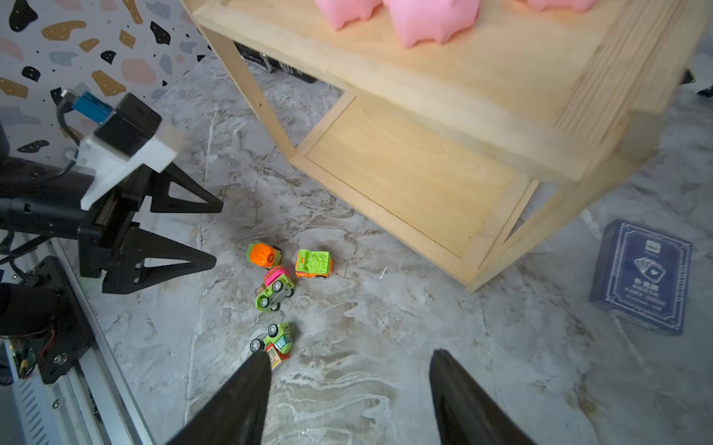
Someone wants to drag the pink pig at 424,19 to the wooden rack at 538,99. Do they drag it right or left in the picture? right
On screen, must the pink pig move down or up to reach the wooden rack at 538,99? down
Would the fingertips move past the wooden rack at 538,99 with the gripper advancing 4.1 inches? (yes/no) yes
